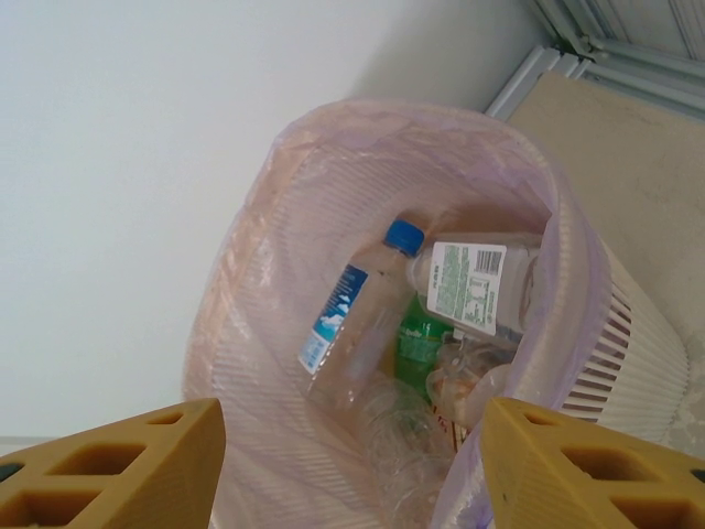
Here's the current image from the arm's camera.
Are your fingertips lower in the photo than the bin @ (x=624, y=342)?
yes
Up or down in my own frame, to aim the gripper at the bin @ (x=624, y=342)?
down
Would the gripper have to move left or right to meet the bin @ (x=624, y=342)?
right
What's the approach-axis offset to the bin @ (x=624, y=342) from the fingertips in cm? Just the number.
9.9
